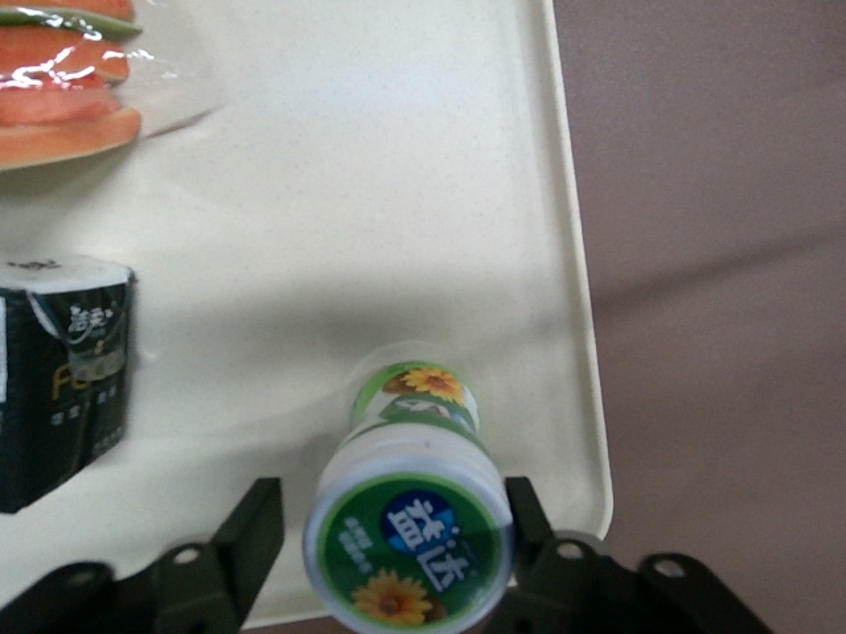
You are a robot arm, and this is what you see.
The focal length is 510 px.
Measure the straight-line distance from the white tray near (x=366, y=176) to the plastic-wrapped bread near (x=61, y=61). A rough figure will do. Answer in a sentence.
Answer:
It comes to 97 mm.
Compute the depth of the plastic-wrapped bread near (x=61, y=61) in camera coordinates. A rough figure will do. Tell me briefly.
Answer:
Somewhere near 151 mm.
